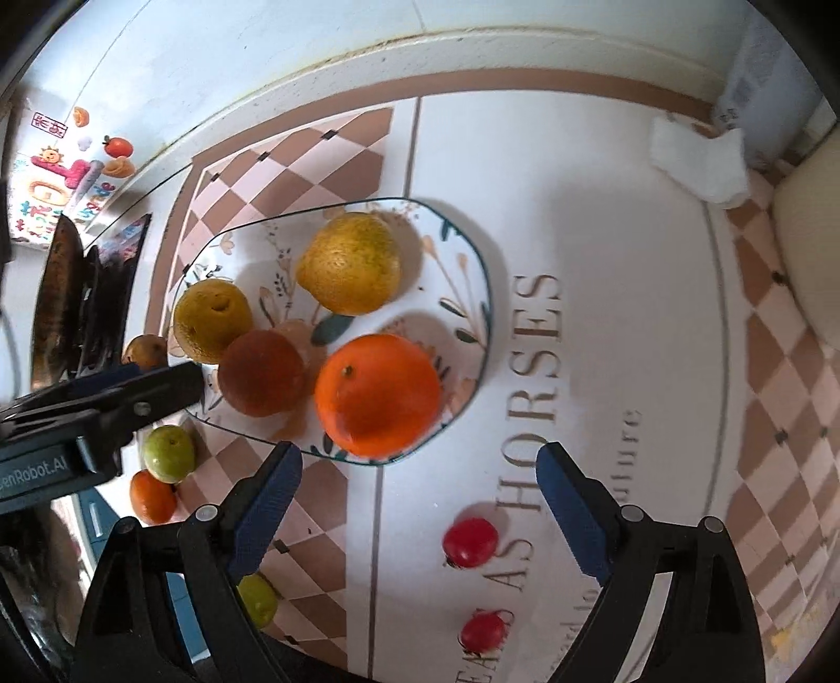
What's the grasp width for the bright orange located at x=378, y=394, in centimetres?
approximately 6 cm

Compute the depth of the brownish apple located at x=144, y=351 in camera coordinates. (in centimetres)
approximately 22 cm

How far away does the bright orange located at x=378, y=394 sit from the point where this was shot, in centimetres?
approximately 14 cm

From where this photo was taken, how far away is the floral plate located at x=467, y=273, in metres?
approximately 0.17 m

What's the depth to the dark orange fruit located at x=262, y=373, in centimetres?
approximately 16 cm

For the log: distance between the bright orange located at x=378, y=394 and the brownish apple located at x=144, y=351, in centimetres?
approximately 25 cm

